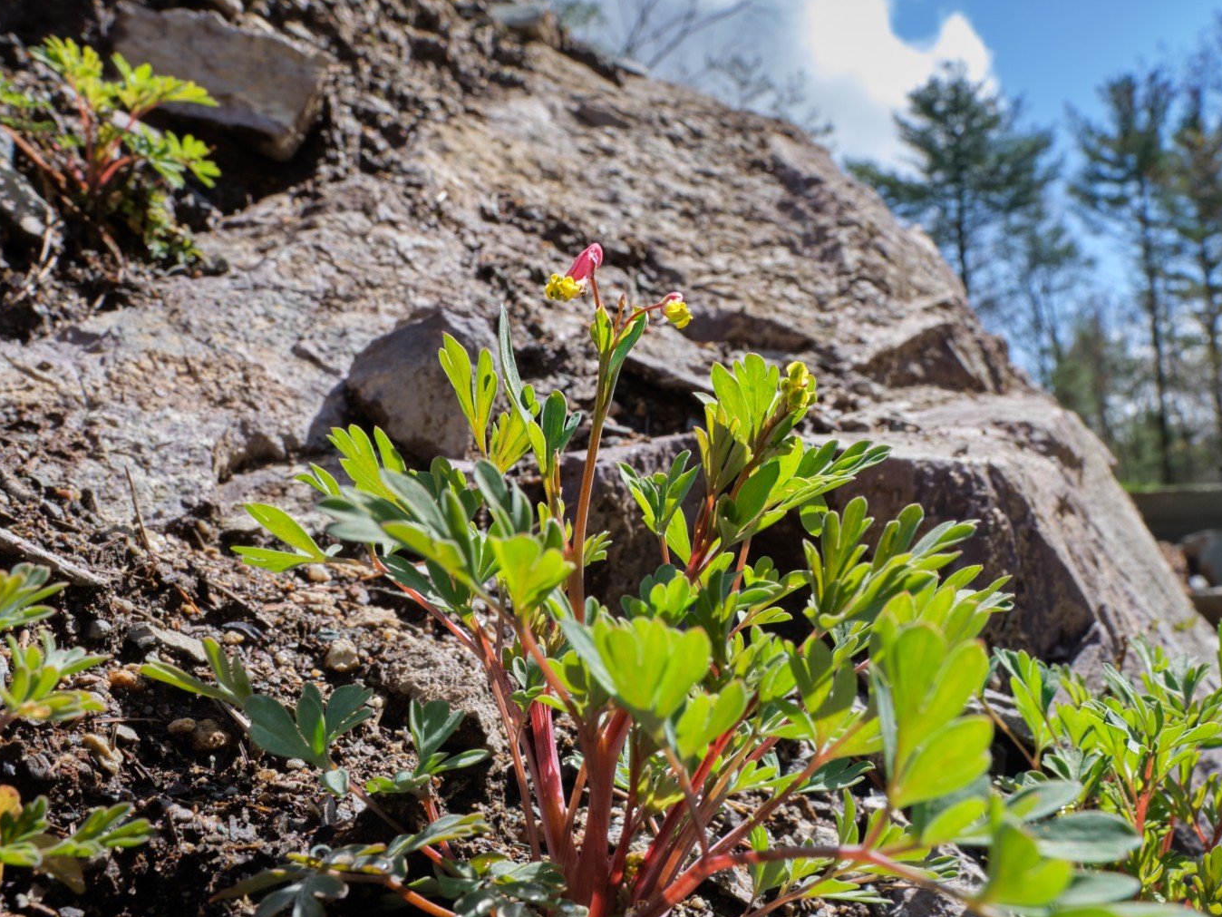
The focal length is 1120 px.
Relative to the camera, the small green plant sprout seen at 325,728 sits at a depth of 18.2 centimeters.
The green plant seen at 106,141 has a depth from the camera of 36.0 centimeters.
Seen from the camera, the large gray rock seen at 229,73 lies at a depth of 44.2 centimeters.
